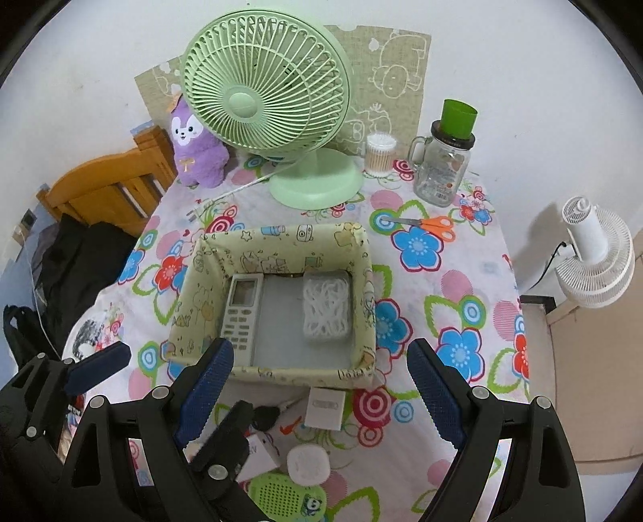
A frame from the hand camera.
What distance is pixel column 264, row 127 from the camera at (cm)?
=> 24.2 cm
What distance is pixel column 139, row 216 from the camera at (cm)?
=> 71.0 cm
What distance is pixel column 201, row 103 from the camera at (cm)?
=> 22.0 cm
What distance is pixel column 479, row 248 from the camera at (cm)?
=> 34.8 cm
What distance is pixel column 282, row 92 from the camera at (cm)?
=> 19.6 cm
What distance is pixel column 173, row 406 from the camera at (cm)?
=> 6.5 cm
